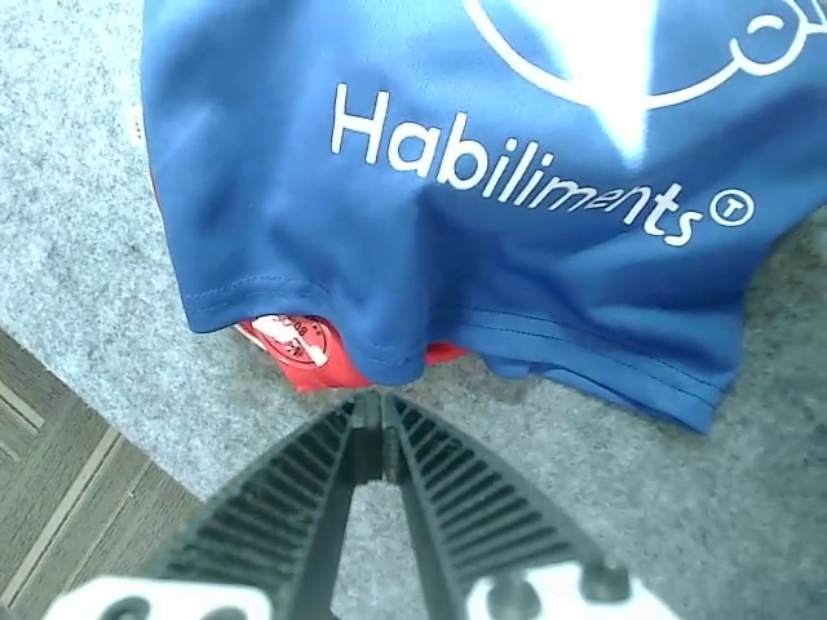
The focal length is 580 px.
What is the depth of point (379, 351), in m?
0.191
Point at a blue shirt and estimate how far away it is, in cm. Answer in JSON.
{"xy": [556, 194], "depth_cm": 17.6}
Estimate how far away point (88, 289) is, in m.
0.285
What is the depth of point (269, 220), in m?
0.214
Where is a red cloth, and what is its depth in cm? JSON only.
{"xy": [305, 345], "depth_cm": 23.9}
